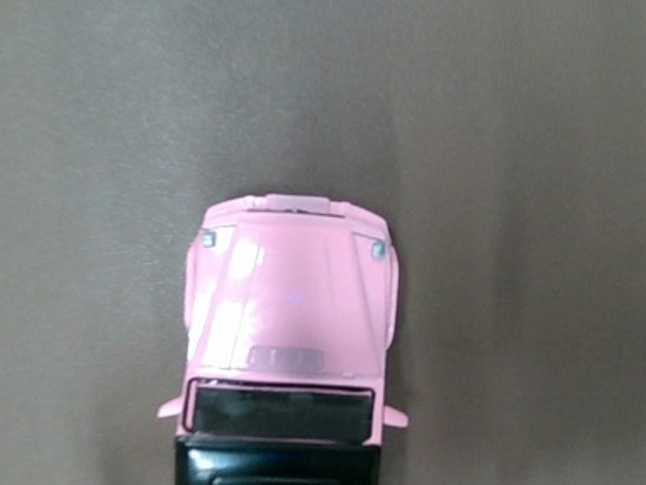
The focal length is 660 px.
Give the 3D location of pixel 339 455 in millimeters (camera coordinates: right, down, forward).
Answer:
(3, 44, 132)

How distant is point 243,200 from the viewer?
0.523ft

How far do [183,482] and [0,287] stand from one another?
0.081m

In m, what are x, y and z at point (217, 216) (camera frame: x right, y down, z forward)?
(-0.024, -0.006, 0.156)

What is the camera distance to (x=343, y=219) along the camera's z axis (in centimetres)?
15.1

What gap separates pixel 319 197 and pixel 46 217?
0.242 feet

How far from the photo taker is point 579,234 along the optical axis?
17.6cm

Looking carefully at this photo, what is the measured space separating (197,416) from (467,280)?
0.267 feet

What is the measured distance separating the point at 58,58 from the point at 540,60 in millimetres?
123

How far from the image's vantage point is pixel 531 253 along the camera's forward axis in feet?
0.579

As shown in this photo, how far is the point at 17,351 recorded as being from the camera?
0.178 m

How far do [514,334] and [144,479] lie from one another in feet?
0.363

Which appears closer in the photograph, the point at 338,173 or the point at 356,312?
the point at 356,312

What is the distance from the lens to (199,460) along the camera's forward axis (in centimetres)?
13.2

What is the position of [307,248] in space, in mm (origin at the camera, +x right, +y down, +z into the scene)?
(-3, 1, 148)

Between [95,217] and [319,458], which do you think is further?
[95,217]

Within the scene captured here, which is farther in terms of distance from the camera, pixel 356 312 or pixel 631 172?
pixel 631 172

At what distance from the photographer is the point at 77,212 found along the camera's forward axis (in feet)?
0.579

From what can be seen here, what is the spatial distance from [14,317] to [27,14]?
0.254ft

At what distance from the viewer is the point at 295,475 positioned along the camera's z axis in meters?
0.131

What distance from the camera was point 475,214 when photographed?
0.176 m
